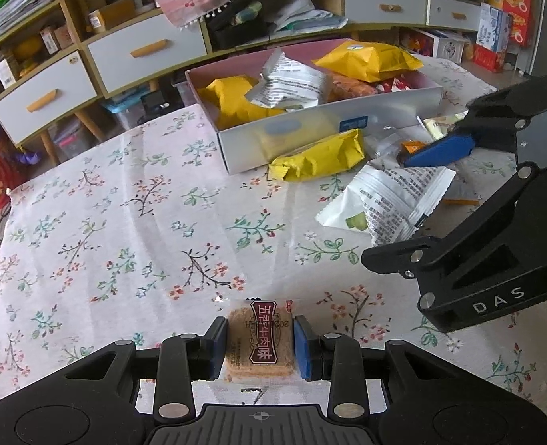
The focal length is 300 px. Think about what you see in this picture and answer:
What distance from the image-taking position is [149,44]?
783mm

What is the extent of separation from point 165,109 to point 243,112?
0.738 meters

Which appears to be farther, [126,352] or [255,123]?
[255,123]

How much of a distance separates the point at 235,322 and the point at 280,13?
1.151 m

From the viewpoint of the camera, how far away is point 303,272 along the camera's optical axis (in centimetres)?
19.9

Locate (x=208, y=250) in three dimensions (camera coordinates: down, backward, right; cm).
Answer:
(2.1, -22.0, -4.9)

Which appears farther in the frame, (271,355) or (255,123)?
(255,123)

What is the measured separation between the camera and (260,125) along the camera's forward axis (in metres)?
0.237

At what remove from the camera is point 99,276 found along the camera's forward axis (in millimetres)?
217

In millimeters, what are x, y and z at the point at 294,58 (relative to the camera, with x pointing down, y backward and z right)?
(-239, -388, 32)

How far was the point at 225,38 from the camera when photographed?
0.871 meters

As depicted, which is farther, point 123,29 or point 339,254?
point 123,29

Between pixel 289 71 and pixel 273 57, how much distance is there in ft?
0.092

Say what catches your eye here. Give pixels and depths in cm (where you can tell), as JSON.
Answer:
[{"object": "floral tablecloth", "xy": [121, 223], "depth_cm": 25.1}, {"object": "clear-wrapped brown cracker snack", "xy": [259, 345]}]

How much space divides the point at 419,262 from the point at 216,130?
0.597 feet

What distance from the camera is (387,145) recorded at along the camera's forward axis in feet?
0.808

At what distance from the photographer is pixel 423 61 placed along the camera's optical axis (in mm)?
441

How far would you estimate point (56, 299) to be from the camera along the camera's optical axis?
0.205 meters
